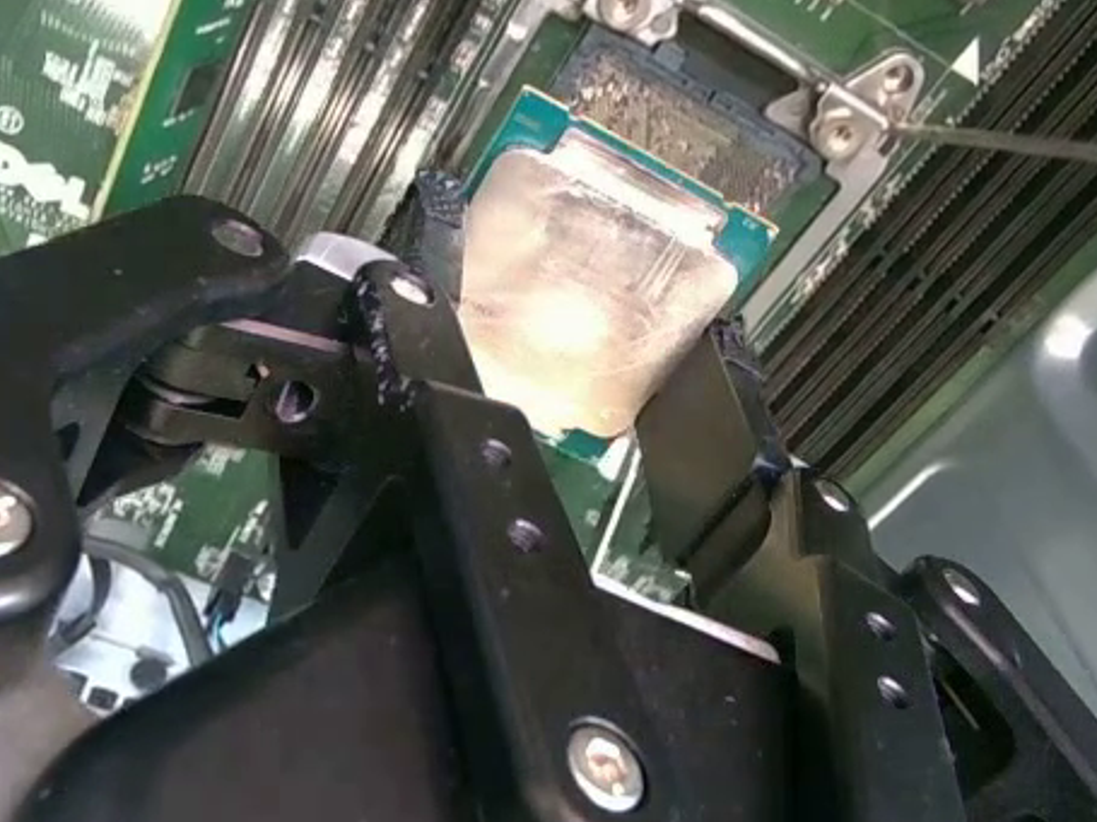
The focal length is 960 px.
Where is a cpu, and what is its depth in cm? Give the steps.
Location: (572, 278)
Edge pixels: (462, 217), (686, 346)
Span in pixels = √((686 - 462)² + (346 - 217)²) = 258 px
Actual span ≈ 4.1 cm
Distance = focal length · actual span / span in pixels = 960 · 4.1 / 258 = 15.3 cm
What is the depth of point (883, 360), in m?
0.203
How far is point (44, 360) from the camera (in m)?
0.075
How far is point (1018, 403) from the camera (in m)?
0.201
